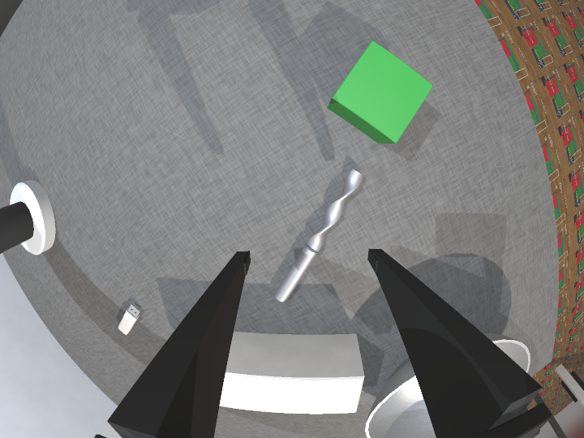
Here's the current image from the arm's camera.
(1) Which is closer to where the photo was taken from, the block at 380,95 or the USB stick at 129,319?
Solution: the block
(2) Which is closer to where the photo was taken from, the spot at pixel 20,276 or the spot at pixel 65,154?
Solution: the spot at pixel 65,154
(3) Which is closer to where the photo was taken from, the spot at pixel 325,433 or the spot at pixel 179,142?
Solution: the spot at pixel 179,142
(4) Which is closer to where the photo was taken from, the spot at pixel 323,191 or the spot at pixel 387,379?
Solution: the spot at pixel 323,191
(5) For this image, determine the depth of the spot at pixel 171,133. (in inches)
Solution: about 7.3 inches
